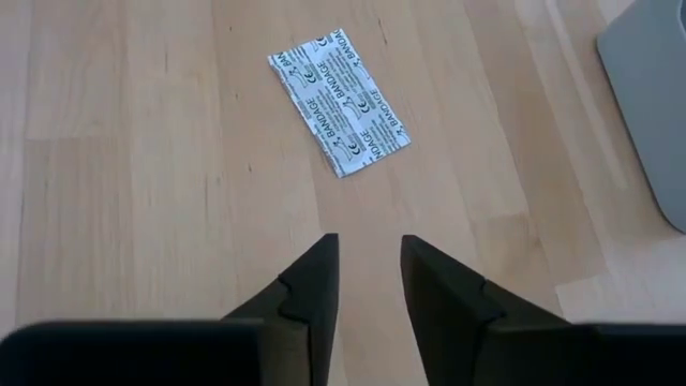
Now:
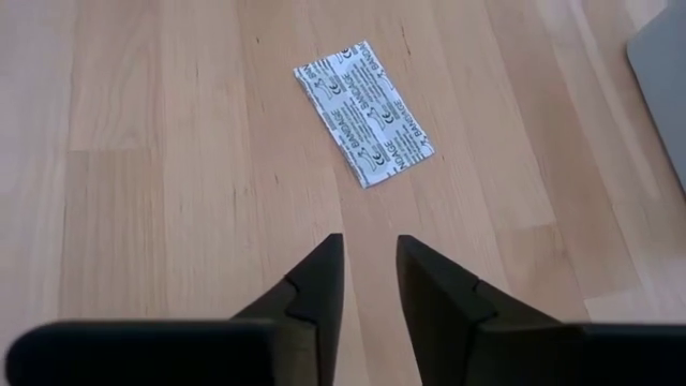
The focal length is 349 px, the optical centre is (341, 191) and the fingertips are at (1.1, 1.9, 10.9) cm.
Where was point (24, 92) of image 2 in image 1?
out of view
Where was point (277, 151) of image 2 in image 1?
[250, 140]
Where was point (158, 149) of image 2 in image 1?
[124, 137]
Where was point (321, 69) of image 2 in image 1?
[295, 57]
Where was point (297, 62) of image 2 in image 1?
[271, 50]
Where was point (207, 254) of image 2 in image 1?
[177, 248]
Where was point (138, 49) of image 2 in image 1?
[102, 35]
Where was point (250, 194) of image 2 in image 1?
[222, 184]
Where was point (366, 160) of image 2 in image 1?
[341, 150]
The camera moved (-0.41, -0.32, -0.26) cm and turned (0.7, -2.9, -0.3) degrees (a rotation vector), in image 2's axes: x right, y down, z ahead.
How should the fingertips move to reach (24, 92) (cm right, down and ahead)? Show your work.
In image 1: out of view, so can't triangulate
Estimated depth ≈ 18.8 cm
Right of the camera ≈ -17.3 cm
Down from the camera ≈ -5.4 cm
Offset = (right, down, depth) − fingertips = (-17.3, -5.4, 18.8) − (1.1, 1.9, 10.9) = (-18.4, -7.3, 7.9) cm
If I closed now, would that point be between the fingertips? no
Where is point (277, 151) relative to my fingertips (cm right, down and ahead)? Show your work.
In image 1: (250, 140)
Lens distortion: small
With the camera's turn undone = (250, 140) rotated by (-0.7, 2.9, 0.3) degrees = (269, 144)
Shift in x = 269 − 277 = -8 px, too small to triangulate
Estimated depth ≈ 20.4 cm
Right of the camera = (x − centre x) × depth / focal length = (277 − 341) × 20.4 / 349 = -3.7 cm
Down from the camera = (y − centre y) × depth / focal length = (151 − 191) × 20.4 / 349 = -2.3 cm
Offset = (right, down, depth) − fingertips = (-3.7, -2.3, 20.4) − (1.1, 1.9, 10.9) = (-4.8, -4.2, 9.5) cm
If I closed now, would that point be between the fingertips? no
